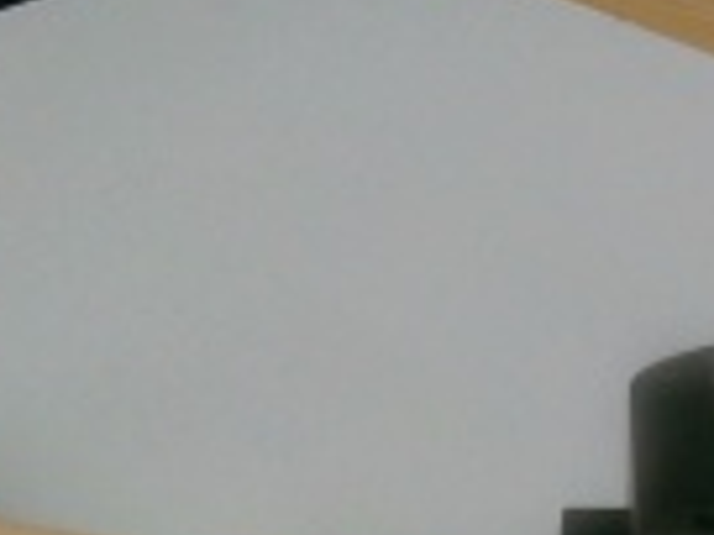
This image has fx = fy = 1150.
How far from the spot at pixel (396, 249) is the spot at pixel (380, 97) (m)? Leave out the unit.
Answer:
0.101
Tell me: the spot at pixel (380, 97) or the spot at pixel (396, 249), which is nearer the camera?
Answer:
spot at pixel (396, 249)
Say the depth of the spot at pixel (601, 144). Answer in m. Leave out the unit.
Answer:
0.400
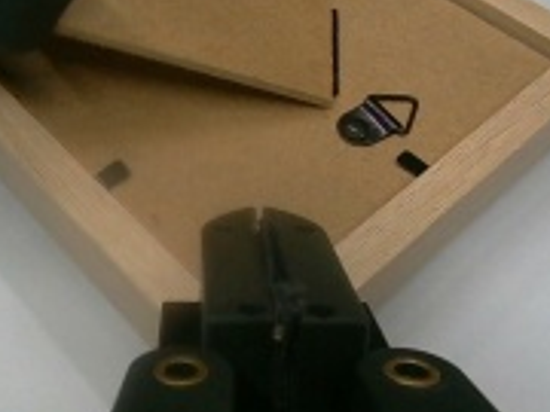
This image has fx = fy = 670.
How far from the spot at pixel (56, 99) is the spot at pixel (404, 209) (m)? Leave out the unit.
Answer:
0.077
Tell me: the spot at pixel (404, 209) or the spot at pixel (444, 47), which is nearer the camera?
Answer:
spot at pixel (404, 209)
Say the depth of the spot at pixel (178, 13). Answer in m. Leave out the unit.
Answer:
0.139
